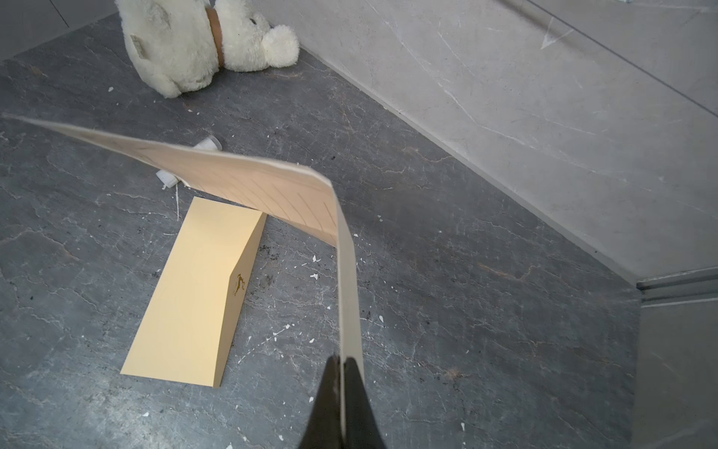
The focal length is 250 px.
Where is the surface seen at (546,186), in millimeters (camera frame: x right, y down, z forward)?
(387, -67, 477)

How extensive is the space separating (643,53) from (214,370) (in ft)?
2.051

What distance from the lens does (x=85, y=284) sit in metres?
0.312

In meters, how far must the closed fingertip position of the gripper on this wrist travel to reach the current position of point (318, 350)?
0.261

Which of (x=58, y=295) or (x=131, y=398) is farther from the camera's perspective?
(x=58, y=295)

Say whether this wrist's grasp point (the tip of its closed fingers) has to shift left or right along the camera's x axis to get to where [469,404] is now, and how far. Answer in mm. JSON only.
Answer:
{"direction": "right", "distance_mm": 172}

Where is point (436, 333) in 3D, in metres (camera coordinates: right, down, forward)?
(0.137, 0.150, 0.368)

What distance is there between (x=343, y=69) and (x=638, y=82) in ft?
1.508

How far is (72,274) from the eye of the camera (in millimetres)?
313

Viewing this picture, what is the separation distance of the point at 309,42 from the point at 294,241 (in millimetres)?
434

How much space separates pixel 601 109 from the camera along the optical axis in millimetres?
360

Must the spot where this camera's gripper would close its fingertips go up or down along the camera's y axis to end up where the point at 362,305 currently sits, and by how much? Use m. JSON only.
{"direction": "down", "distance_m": 0.059}

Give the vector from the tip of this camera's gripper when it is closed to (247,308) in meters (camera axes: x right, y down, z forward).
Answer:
(-0.126, 0.054, 0.240)

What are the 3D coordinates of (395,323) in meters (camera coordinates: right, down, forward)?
(0.075, 0.134, 0.363)

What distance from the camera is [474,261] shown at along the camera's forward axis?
1.394 ft

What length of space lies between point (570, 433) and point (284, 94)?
68.1cm

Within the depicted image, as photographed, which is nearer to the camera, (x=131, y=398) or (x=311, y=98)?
(x=131, y=398)

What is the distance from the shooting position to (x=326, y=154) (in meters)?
0.451

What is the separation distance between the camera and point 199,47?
1.287 ft

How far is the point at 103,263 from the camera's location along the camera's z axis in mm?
324

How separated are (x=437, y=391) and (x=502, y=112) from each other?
0.430m

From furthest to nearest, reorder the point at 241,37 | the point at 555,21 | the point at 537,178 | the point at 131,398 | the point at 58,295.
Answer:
the point at 537,178
the point at 241,37
the point at 555,21
the point at 58,295
the point at 131,398

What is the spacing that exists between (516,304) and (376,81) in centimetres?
47.3

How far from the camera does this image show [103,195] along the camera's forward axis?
0.356m

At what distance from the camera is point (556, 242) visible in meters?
0.473

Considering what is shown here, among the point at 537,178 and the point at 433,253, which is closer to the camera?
the point at 433,253

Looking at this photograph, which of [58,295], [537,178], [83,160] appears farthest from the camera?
[537,178]
